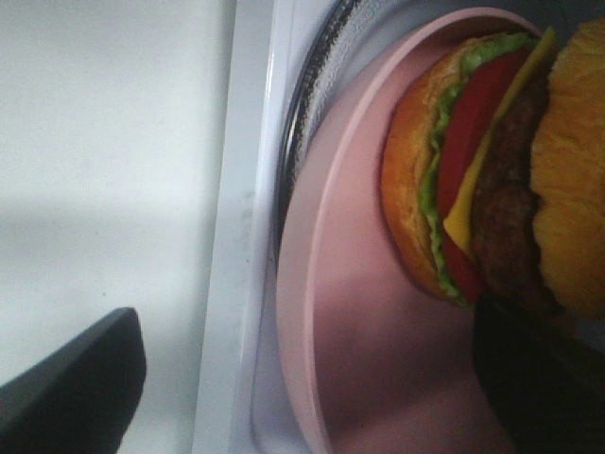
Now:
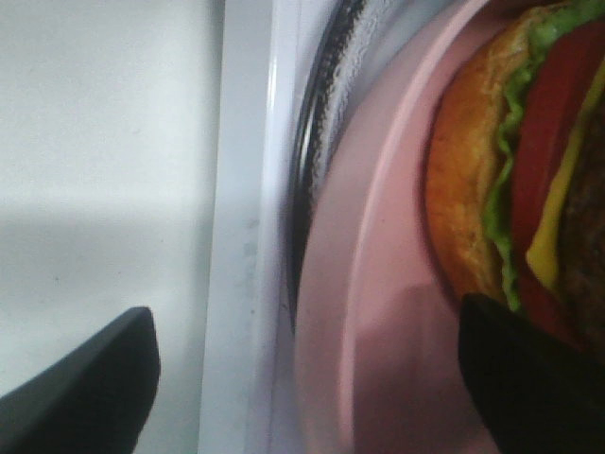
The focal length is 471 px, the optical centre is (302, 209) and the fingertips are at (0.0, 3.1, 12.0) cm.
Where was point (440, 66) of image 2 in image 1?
[393, 82]
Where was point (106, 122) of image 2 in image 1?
[138, 112]
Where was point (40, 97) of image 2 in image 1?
[89, 88]
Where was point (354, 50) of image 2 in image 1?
[330, 67]
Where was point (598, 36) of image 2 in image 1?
[511, 64]
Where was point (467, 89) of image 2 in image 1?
[414, 99]
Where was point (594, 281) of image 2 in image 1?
[490, 243]
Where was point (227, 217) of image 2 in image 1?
[229, 191]
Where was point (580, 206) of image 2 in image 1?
[484, 189]
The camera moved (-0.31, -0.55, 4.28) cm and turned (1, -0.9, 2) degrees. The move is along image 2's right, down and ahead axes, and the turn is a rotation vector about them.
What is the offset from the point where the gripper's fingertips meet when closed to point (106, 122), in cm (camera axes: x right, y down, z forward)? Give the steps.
Match in image 1: (138, 112)
Lens distortion: small
Without the rotation = (138, 112) rotated by (-1, 0.9, -2) degrees = (144, 127)
Shift in x = 144 - 106 = 38 px
Pixels from centre = 144 - 302 = -158 px
Depth = (focal length × move right - pixels from centre × move ahead) / shift = (471 × (-0.31) - (-158) × 4.28) / 38 = (-146.01 - (-676.24)) / 38 = 530.23 / 38 = 14.0 cm
Right of the camera = (x - centre x) × depth / focal length = (106 - 302) × 14.0 / 471 = -5.8 cm
Down from the camera = (y - centre y) × depth / focal length = (122 - 209) × 14.0 / 471 = -2.6 cm
From the fingertips = (right, down, depth) - fingertips = (-5.8, -2.6, 14.0) - (0.0, 3.1, 12.0) = (-5.8, -5.7, 2.0) cm
Between the fingers? no
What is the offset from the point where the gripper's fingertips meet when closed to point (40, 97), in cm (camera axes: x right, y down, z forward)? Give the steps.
Match in image 1: (89, 88)
Lens distortion: small
Without the rotation = (89, 88) rotated by (-1, 0.9, -2) degrees = (95, 105)
Shift in x = 95 - 40 = 55 px
Pixels from centre = 95 - 302 = -207 px
Depth = (focal length × move right - pixels from centre × move ahead) / shift = (471 × (-0.31) - (-207) × 4.28) / 55 = (-146.01 - (-885.96)) / 55 = 739.95 / 55 = 13.5 cm
Right of the camera = (x - centre x) × depth / focal length = (40 - 302) × 13.5 / 471 = -7.5 cm
Down from the camera = (y - centre y) × depth / focal length = (97 - 209) × 13.5 / 471 = -3.2 cm
From the fingertips = (right, down, depth) - fingertips = (-7.5, -3.2, 13.5) - (0.0, 3.1, 12.0) = (-7.5, -6.3, 1.5) cm
Between the fingers? no
